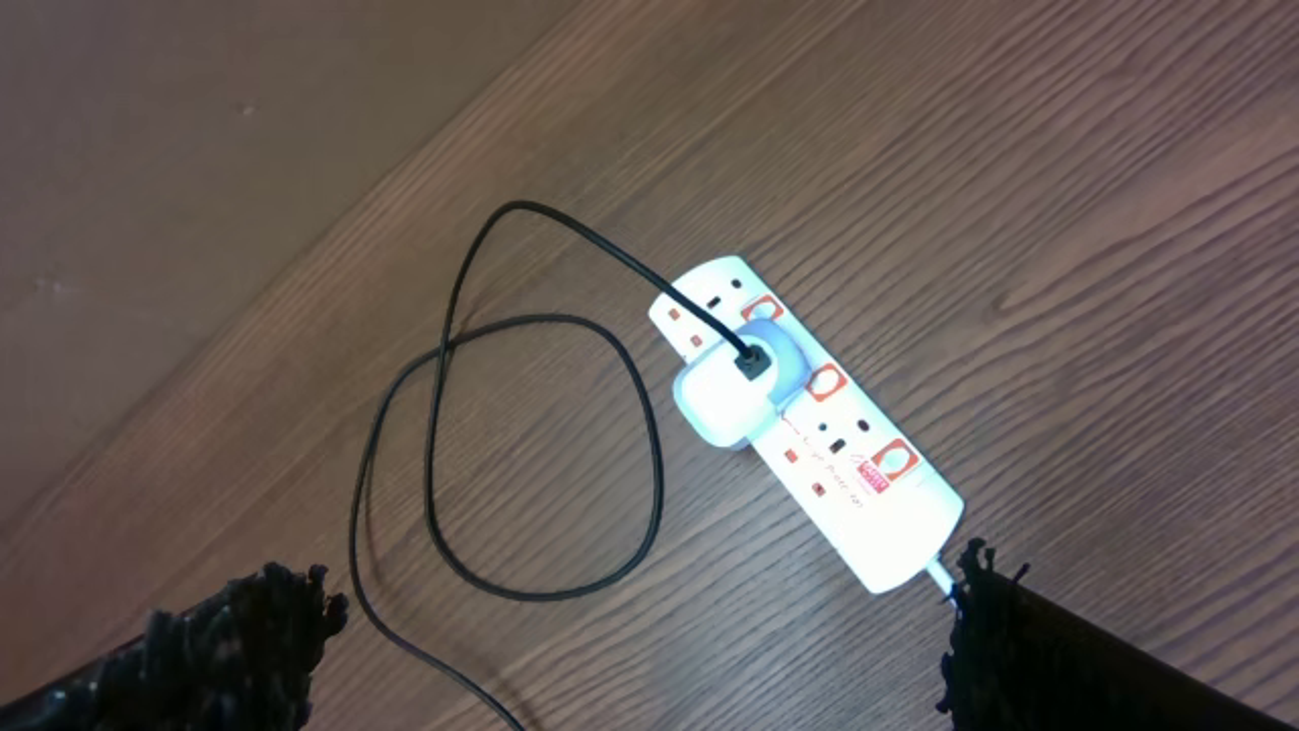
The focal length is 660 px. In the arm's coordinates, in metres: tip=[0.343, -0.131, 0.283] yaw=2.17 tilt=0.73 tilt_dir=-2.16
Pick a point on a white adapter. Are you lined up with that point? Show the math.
White adapter: pixel (877, 498)
Spot straight below the gripper: (812, 546)
Error right in the image ≈ 0.036 m
Error up in the image ≈ 0.025 m
Image right, in the arm's axes = (cos(yaw), sin(yaw)) = (cos(2.17), sin(2.17)) = (-0.564, 0.826)
Image up, in the arm's axes = (-sin(yaw), cos(yaw)) = (-0.826, -0.564)
Move = error right × image right + error up × image up = 0.036 × (-0.564, 0.826) + 0.025 × (-0.826, -0.564) = (-0.041, 0.016) m
New position = tip + move = (0.343, -0.131) + (-0.041, 0.016) = (0.302, -0.115) m
Length of the move = √((-0.041)² + 0.016²) = 0.044 m
Lined up (within 0.02 m)? 0.044 ≥ 0.02, so no
